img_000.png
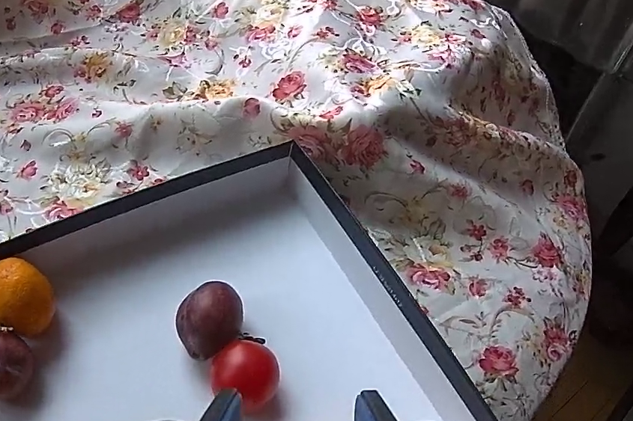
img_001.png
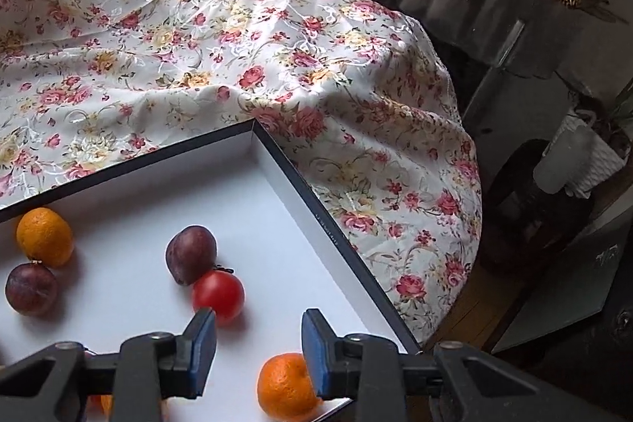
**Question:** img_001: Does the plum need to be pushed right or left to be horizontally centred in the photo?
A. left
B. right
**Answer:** B

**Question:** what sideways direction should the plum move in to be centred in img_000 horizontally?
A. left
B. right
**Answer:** B

